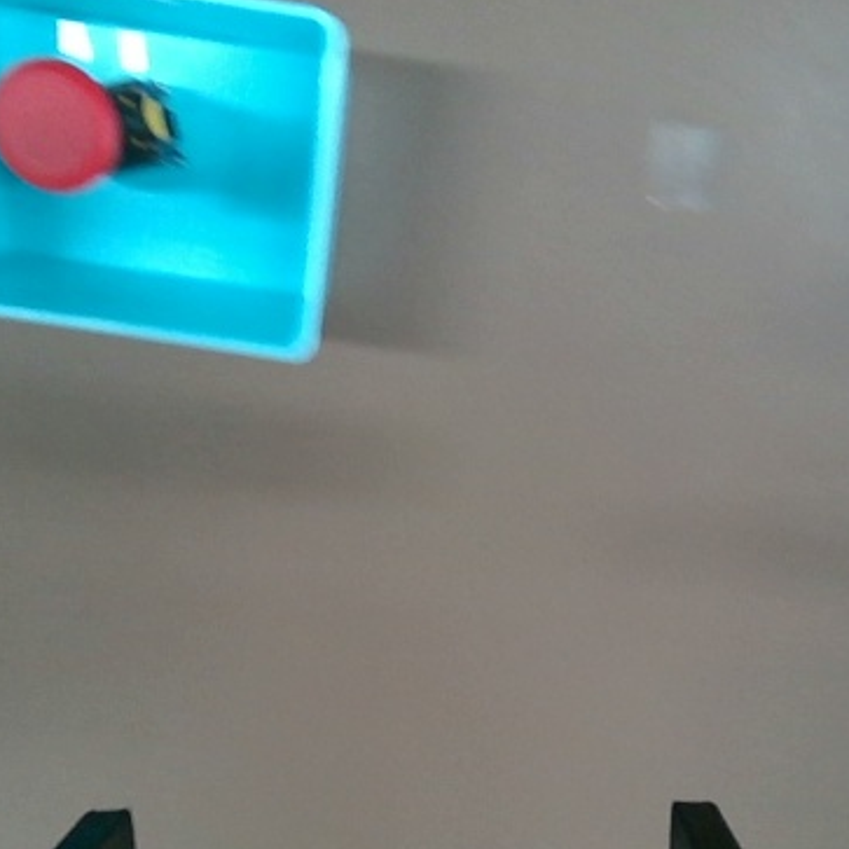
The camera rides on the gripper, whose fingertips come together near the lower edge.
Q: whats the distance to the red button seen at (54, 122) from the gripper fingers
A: About 9.2 in
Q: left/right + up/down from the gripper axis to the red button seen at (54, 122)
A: Left: 4.5 in, up: 6.4 in
